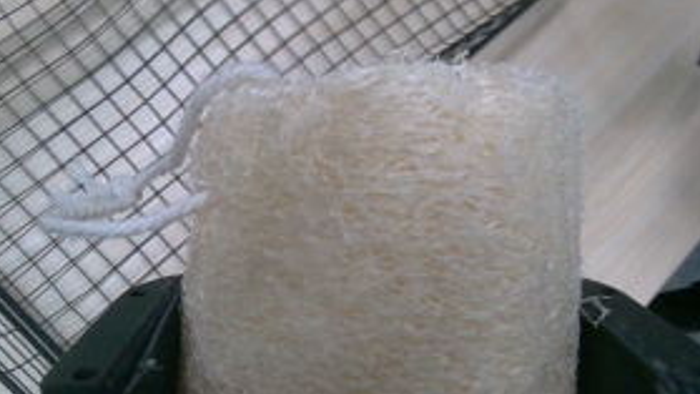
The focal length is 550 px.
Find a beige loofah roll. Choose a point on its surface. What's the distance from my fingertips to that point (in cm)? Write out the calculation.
Where the fingertips would meet: at (360, 312), depth ≈ 11.4 cm
Beige loofah roll: at (385, 340), depth ≈ 6.8 cm
Forward = object depth − fingertip depth = 6.8 − 11.4 = -4.6 cm
Right of the fingertips ≈ -0.1 cm
Down from the fingertips ≈ 0.1 cm
Straight-line distance = √(forward² + right² + down²) = √((-4.6)² + (-0.1)² + 0.1²) = 4.6 cm
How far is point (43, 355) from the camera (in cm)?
24.6
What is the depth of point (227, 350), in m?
0.076
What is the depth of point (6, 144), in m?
0.248
